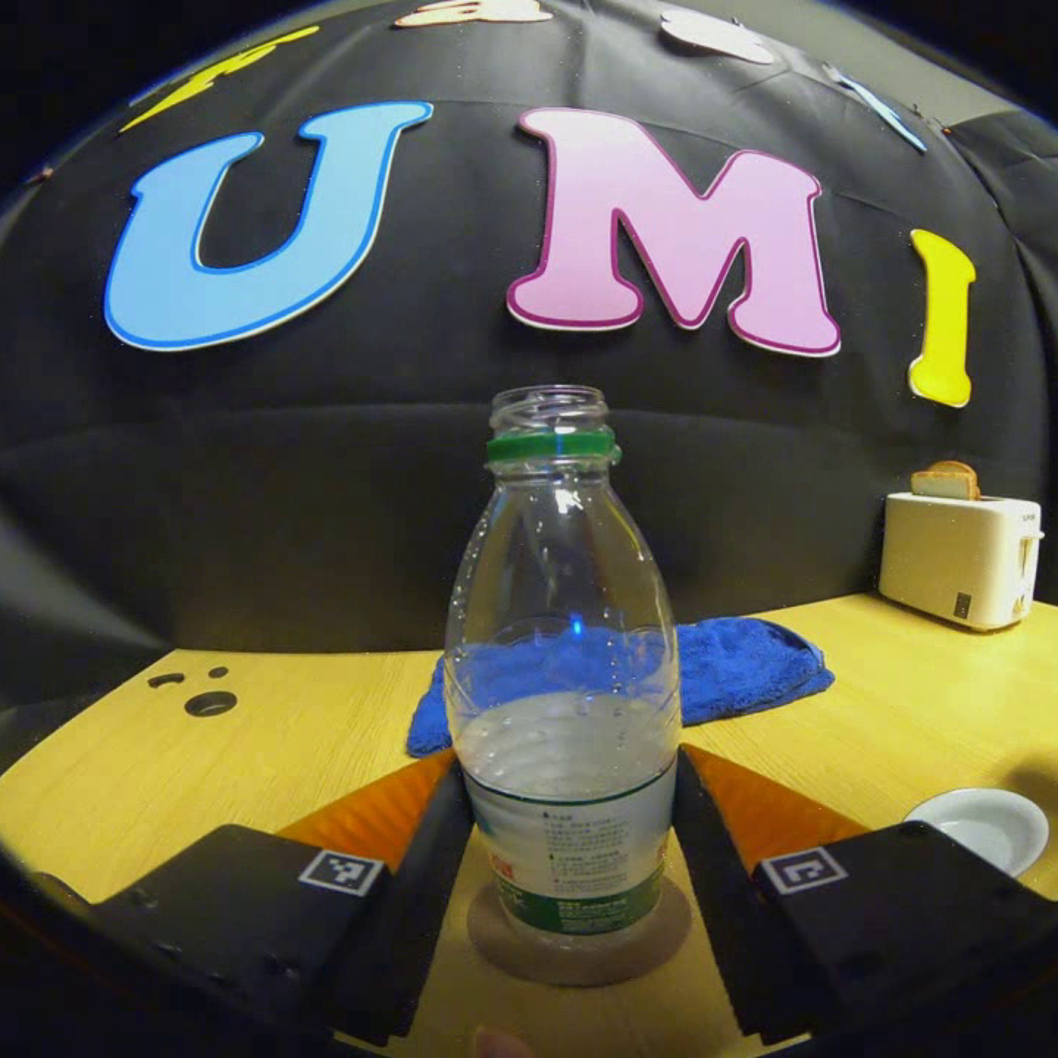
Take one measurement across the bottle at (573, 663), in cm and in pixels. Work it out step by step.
Physical size ~ 5.0 cm
Edge pixels: (443, 671), (678, 658)
Size in pixels = sqrt((678 - 443)**2 + (671 - 658)**2) = 235 px
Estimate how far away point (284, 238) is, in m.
0.254
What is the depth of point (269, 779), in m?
0.220
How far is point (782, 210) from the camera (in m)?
0.336
